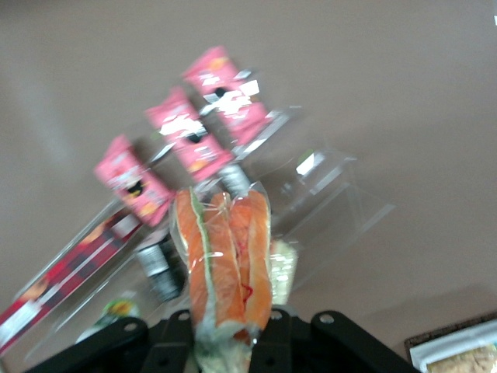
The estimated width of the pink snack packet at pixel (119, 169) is 5.5 cm.
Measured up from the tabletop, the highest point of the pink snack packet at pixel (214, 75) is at 7.0 cm.
